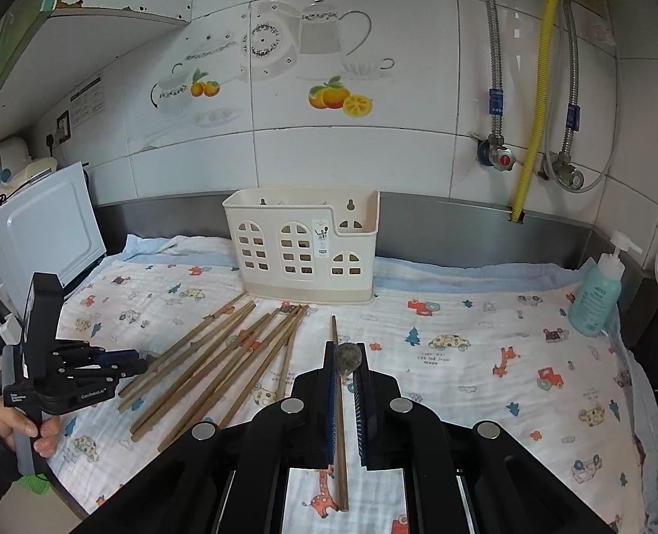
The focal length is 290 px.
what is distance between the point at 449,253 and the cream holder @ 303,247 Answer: Looks like 25.7 centimeters.
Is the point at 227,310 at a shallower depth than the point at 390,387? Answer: No
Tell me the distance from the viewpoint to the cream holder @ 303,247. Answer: I'd say 34.5 centimeters.
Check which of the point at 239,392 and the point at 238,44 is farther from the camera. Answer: The point at 238,44, by depth.
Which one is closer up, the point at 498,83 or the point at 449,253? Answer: Pretty sure it's the point at 498,83.
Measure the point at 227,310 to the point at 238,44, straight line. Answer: My estimate is 43.4 centimeters.
